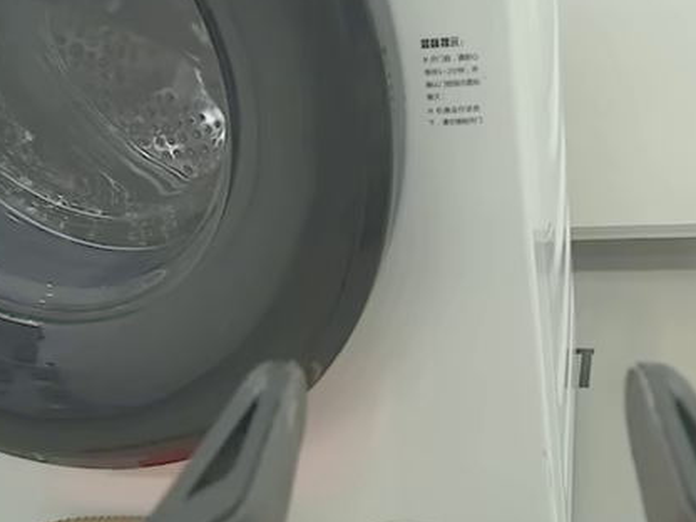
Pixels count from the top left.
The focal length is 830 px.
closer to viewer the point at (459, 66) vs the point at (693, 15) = point at (459, 66)
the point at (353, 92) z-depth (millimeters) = 367
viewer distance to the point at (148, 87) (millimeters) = 471
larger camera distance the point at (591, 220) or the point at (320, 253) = point at (591, 220)
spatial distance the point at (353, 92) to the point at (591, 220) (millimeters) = 710
